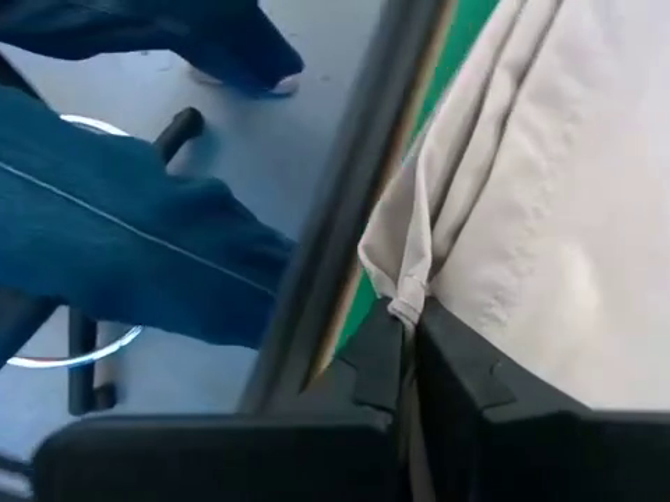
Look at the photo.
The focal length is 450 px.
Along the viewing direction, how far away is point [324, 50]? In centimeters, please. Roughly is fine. 92 cm.
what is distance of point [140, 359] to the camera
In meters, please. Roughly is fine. 0.91 m.
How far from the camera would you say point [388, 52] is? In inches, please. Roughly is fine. 7 in.
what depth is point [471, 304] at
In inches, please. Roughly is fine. 6 in.
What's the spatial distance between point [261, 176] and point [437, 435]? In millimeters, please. 870 mm.
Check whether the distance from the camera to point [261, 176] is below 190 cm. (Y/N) Y.
